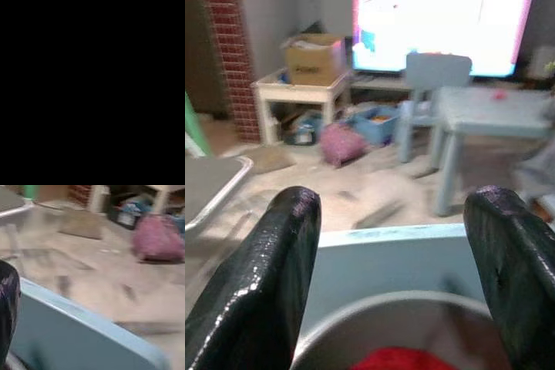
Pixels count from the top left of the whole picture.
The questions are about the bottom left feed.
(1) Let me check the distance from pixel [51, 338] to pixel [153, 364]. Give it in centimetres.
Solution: ~12.3 centimetres
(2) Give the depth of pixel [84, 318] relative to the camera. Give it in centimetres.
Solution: ~41.7 centimetres
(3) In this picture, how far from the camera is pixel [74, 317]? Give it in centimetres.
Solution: ~41.6 centimetres
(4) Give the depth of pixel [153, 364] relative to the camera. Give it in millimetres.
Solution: ~390 millimetres
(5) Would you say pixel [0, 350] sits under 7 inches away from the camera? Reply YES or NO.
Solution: YES
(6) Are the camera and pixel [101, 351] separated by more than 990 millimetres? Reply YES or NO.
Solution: NO
